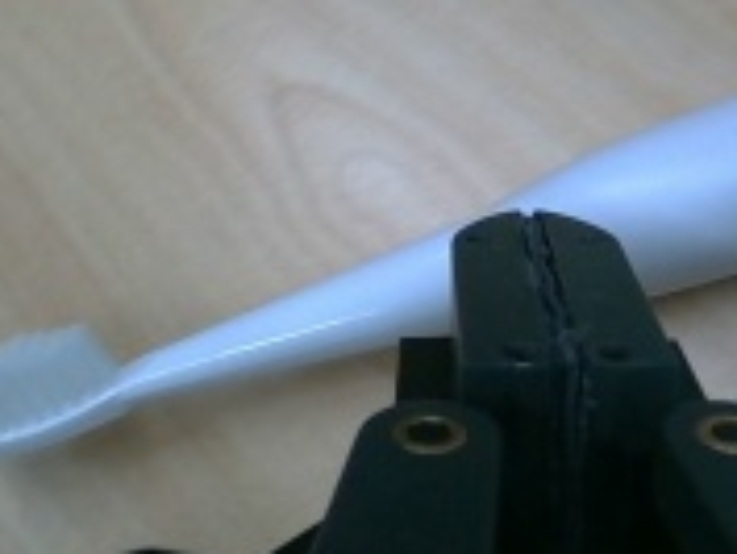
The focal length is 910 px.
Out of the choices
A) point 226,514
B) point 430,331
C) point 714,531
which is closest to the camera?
point 714,531

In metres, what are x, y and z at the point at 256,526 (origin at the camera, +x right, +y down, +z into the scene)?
(-0.016, 0.036, 0.136)

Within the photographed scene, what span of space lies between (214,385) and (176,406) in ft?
0.036

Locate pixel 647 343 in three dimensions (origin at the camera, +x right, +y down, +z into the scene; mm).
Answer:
(25, 6, 78)

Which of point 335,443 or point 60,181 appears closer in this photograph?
point 335,443

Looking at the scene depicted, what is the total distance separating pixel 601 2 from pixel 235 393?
9.2 cm

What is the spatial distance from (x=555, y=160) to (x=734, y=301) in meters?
0.037

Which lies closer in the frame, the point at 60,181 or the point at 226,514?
the point at 226,514

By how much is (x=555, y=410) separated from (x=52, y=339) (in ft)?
0.310

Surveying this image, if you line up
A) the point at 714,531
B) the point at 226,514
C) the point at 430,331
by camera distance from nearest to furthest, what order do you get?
the point at 714,531, the point at 430,331, the point at 226,514

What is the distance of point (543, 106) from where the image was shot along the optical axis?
151mm

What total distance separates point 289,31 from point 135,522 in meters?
0.089

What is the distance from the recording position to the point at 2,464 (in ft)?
0.487

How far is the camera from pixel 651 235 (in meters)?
0.126

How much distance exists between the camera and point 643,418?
0.250ft

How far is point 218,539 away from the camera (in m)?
0.137

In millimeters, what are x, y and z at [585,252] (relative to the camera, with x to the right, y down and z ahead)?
(23, -3, 94)

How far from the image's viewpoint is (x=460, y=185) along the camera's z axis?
0.149m

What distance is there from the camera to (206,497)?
5.49 inches

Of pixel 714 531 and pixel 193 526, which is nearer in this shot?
pixel 714 531

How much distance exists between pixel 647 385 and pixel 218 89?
0.113m

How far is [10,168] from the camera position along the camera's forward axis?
0.170 m

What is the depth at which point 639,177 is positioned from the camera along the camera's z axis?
12.7cm
